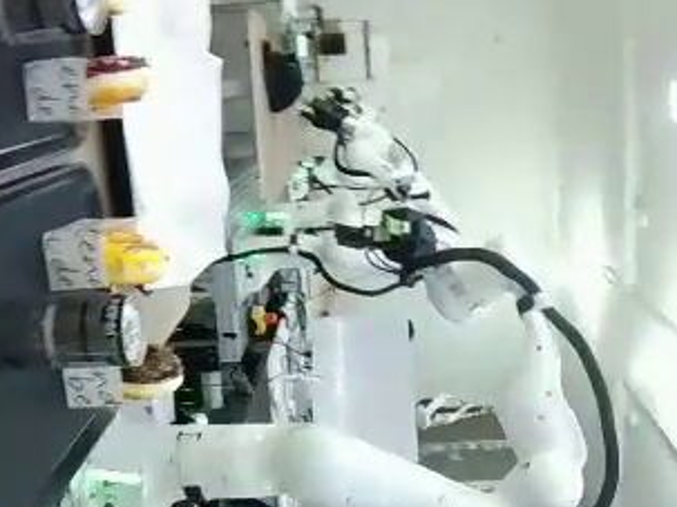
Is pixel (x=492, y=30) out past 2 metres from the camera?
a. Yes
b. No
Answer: a
